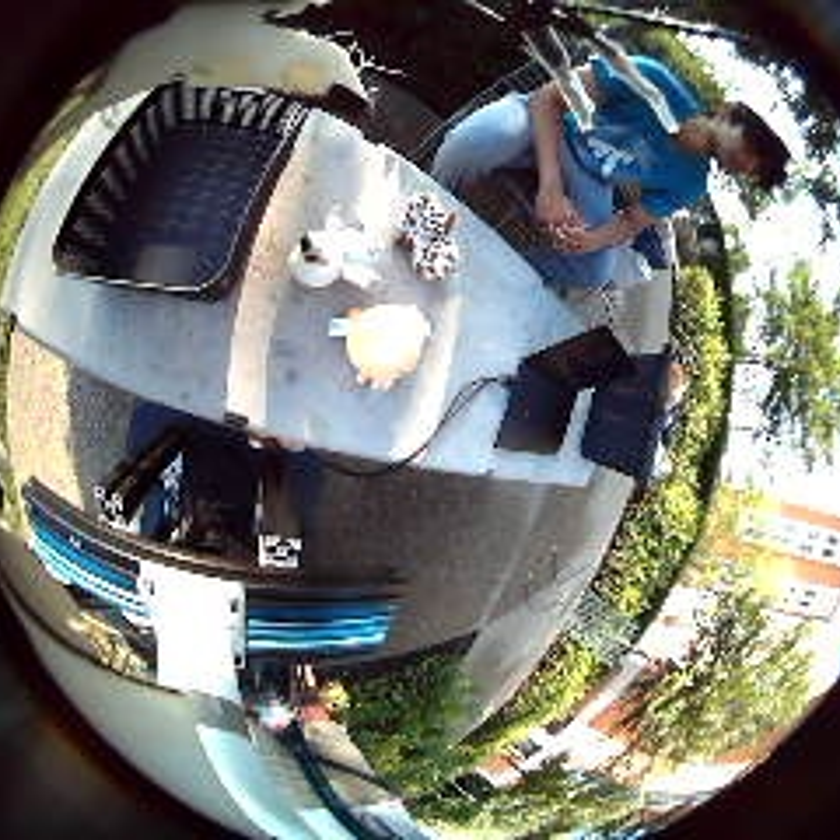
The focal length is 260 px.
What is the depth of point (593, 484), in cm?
224.7
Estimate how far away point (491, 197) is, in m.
1.141
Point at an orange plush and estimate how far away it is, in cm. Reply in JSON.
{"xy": [383, 344], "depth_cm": 37.5}
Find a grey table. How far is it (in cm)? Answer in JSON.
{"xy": [505, 330], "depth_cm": 64.9}
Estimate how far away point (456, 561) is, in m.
1.333
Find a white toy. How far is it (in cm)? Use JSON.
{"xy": [323, 257], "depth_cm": 32.5}
